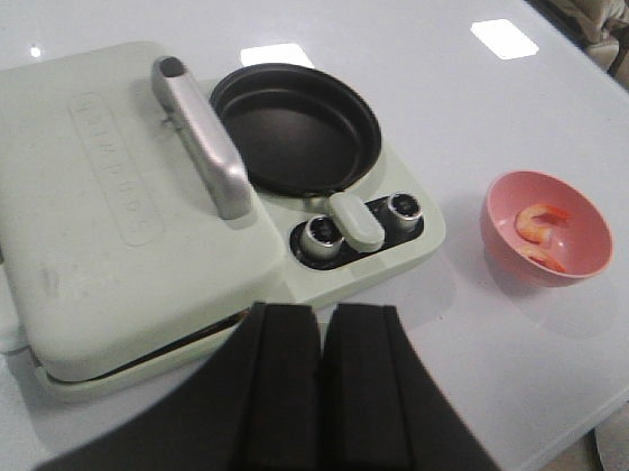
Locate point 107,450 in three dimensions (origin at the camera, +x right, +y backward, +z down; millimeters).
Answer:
(-26, -70, 26)

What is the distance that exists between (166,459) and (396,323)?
0.053 meters

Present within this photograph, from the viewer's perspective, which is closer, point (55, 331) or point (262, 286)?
point (55, 331)

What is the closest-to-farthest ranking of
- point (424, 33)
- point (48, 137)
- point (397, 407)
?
1. point (397, 407)
2. point (48, 137)
3. point (424, 33)

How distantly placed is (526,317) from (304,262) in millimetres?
245

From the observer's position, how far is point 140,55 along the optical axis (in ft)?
1.498

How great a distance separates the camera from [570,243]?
592 millimetres

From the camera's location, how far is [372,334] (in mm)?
103

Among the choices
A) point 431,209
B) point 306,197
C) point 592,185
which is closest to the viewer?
point 306,197

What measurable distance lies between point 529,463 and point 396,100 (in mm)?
449

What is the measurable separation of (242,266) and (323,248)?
91 mm

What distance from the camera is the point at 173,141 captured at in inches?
16.17

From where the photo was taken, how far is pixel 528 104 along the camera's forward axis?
2.529ft

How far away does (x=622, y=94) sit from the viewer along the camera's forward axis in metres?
0.849

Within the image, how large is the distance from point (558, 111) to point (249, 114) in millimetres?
479

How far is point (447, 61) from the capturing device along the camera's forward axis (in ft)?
2.605

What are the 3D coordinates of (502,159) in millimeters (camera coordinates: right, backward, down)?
(236, -683, -95)

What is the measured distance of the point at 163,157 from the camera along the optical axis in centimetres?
40.2

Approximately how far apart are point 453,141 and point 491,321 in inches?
9.95

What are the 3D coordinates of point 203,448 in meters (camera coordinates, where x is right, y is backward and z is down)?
(-0.014, -0.071, 0.027)

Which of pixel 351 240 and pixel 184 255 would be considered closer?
pixel 184 255

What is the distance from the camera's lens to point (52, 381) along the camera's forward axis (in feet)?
1.152
